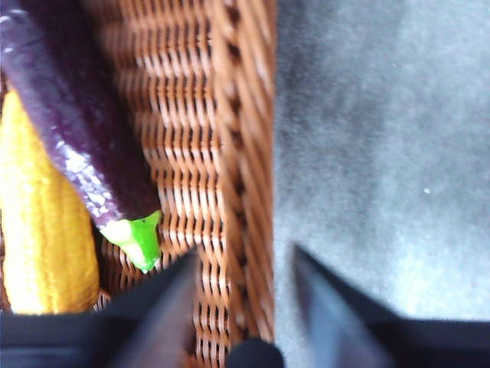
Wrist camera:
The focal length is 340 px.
**Are you pointing at the brown wicker basket at pixel (193, 61) closely enough that the miss is under 4.2 centimeters? Reply YES or NO.**
NO.

**side-to-side offset of the yellow corn cob at pixel (50, 266) from fingertips
No need to be exact.**
Left 10 centimeters.

**how much sideways and how much vertical for the gripper to target the purple eggplant at pixel (53, 63)
No need to be exact.**
Left 8 centimeters, up 7 centimeters.

**If I'm looking through this camera, how far away is the yellow corn cob at pixel (50, 266)? No need to be exact.**
Around 18 centimeters.

**How far vertically does the yellow corn cob at pixel (50, 266) sit from the gripper's forward line, in the gripper's own frame? No need to be exact.**
Down 3 centimeters.

**Determine the axial distance between the fingertips and the brown wicker basket at pixel (193, 61). No need to be exact.**
Around 4 centimeters.

